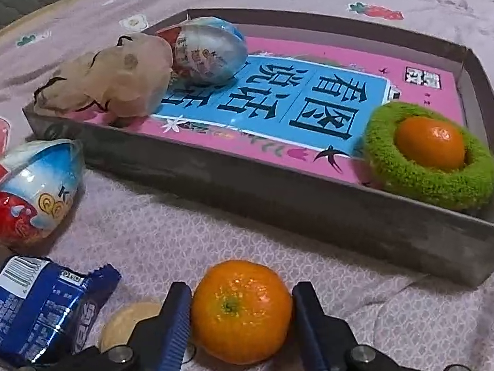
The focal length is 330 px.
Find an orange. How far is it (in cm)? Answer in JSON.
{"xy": [240, 310], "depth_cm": 10.6}
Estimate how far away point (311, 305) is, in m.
0.103
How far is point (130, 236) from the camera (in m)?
0.155
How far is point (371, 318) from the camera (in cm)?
11.8
